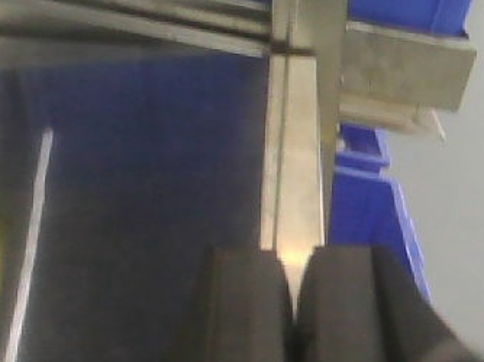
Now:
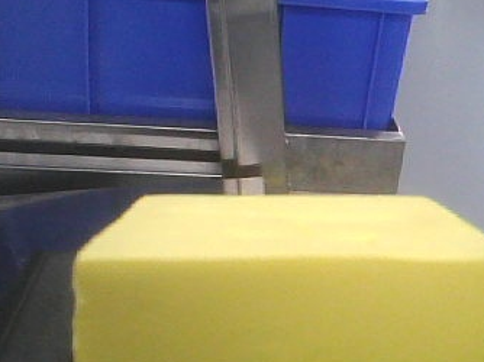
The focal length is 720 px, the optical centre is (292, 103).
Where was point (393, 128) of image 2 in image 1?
[464, 37]
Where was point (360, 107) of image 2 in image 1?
[430, 8]
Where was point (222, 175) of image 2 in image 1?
[270, 53]
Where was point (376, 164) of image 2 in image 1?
[439, 73]
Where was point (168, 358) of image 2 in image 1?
out of view
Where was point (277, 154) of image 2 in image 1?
[334, 39]
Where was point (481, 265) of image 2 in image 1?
moved
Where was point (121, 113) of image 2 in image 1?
out of view
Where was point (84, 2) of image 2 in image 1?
out of view
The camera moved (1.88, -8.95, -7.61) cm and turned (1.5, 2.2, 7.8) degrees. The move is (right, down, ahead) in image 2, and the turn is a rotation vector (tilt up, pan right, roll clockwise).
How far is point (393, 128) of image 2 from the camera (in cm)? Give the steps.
In image 1: (464, 37)
Lens distortion: small
Without the rotation = (464, 37) rotated by (-1.5, -2.2, -7.8) degrees = (426, 36)
Shift in y = 36 - 128 = -92 px
Pixels from centre = 36 - 103 = -67 px
Depth = (focal length * move down - pixels from centre * move ahead) / shift = (720 * (-8.95) - (-67) * (-7.61)) / (-92) = (-6444 - 509.87) / (-92) = -6953.87 / (-92) = 75.6 cm
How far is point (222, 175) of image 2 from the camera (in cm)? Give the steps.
In image 1: (270, 53)
Lens distortion: small
Without the rotation = (270, 53) rotated by (-1.5, -2.2, -7.8) degrees = (237, 77)
Shift in y = 77 - 175 = -98 px
Pixels from centre = 77 - 103 = -26 px
Depth = (focal length * move down - pixels from centre * move ahead) / shift = (720 * (-8.95) - (-26) * (-7.61)) / (-98) = (-6444 - 197.86) / (-98) = -6641.86 / (-98) = 67.8 cm
